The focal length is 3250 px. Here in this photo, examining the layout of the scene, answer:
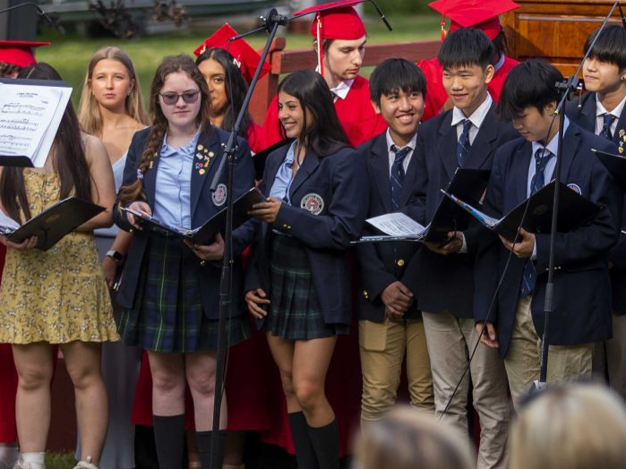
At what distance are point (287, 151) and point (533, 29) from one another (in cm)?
233

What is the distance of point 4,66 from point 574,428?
12022 mm

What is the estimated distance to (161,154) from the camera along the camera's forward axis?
584 inches

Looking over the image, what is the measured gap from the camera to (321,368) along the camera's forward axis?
47.7ft

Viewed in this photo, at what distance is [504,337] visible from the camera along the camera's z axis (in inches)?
528

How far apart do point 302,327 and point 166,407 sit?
983 mm

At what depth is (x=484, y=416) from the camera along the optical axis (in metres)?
14.0

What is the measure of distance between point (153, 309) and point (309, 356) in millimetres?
780

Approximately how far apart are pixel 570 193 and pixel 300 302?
2586 millimetres

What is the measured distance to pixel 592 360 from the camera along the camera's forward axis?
44.9ft

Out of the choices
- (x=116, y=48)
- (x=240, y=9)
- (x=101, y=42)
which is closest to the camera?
(x=116, y=48)

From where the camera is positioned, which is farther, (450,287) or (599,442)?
(450,287)

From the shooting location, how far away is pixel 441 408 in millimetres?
14134

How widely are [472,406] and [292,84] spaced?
1699 mm

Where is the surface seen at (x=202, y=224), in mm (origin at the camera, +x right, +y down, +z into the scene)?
(-481, -45, 14188)

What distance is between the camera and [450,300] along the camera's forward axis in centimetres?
1383

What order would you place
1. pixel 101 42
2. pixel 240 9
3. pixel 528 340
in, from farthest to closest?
pixel 240 9 → pixel 101 42 → pixel 528 340

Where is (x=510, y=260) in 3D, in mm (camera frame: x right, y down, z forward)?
(811, 105, 13354)

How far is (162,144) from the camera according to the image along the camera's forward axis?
14861 millimetres

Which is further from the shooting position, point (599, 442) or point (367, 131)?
point (367, 131)

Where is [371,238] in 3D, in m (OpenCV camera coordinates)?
(0.23, 0.02, 13.09)

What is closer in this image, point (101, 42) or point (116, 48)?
point (116, 48)

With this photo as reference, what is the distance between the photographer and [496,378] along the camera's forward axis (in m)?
13.9
